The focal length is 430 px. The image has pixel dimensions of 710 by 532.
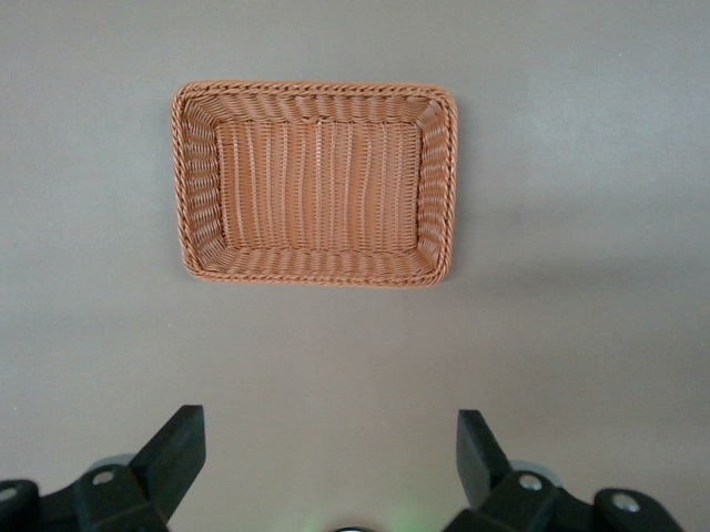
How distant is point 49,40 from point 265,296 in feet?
1.426

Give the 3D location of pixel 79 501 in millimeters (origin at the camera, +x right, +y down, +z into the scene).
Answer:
(-66, 54, 101)

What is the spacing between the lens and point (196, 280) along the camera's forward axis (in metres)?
0.616

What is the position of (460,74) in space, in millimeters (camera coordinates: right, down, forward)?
(132, -253, 551)

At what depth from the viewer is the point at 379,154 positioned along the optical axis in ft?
1.871

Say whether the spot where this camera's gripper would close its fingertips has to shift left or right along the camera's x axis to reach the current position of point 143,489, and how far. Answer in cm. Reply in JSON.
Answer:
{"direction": "left", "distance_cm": 4.6}

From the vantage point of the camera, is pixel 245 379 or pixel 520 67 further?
pixel 245 379

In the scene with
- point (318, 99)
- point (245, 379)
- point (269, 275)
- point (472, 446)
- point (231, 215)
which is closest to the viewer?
point (472, 446)

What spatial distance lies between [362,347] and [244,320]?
17.6 cm

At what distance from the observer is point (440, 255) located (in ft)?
1.773

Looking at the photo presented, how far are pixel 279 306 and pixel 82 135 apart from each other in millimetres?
353

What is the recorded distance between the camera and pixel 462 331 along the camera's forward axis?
62.1 centimetres

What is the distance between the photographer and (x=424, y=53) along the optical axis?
21.52 inches

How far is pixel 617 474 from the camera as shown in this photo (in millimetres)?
662

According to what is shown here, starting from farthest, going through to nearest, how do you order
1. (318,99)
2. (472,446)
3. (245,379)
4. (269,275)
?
(245,379) → (269,275) → (318,99) → (472,446)

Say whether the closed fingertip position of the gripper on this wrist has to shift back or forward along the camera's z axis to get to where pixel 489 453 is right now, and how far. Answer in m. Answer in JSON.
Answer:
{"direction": "back", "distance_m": 0.043}

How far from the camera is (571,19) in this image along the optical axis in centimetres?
53.4

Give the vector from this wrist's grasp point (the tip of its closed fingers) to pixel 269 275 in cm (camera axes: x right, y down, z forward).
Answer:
(-10.5, -5.6, 39.2)

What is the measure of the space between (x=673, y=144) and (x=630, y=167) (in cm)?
6.1

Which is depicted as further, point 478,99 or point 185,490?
point 478,99

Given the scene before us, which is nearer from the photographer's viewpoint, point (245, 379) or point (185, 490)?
point (185, 490)

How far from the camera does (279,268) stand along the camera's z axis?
0.568 meters

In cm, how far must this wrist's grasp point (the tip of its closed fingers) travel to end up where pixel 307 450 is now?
55.2

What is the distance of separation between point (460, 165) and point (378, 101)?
14.0 centimetres

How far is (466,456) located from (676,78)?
0.632 metres

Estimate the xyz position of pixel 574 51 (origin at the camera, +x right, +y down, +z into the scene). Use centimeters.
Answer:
(27.4, -27.9, 54.2)

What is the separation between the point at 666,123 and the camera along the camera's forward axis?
557 millimetres
